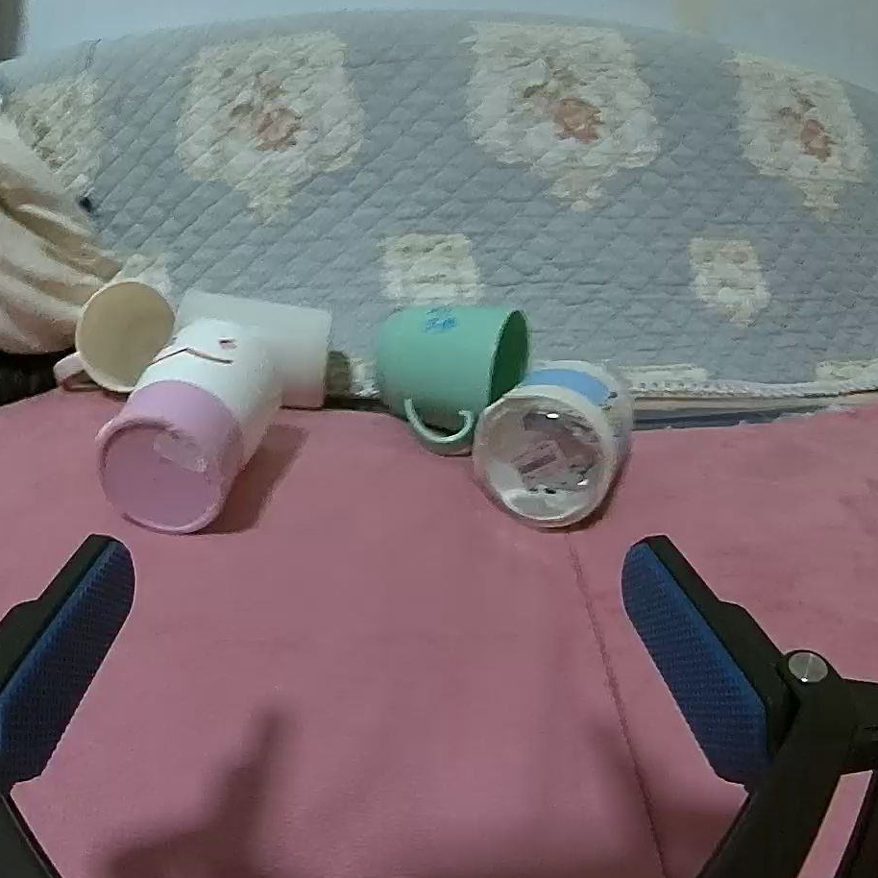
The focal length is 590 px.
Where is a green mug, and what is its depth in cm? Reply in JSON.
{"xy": [446, 359], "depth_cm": 37.6}
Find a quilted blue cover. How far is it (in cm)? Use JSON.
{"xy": [696, 216], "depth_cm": 49.8}
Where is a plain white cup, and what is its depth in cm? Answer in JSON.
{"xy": [126, 325], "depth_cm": 40.5}
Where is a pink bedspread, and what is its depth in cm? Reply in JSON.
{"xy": [377, 723], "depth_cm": 17.0}
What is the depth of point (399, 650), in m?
0.206
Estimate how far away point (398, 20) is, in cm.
52.0
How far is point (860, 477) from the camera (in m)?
0.289
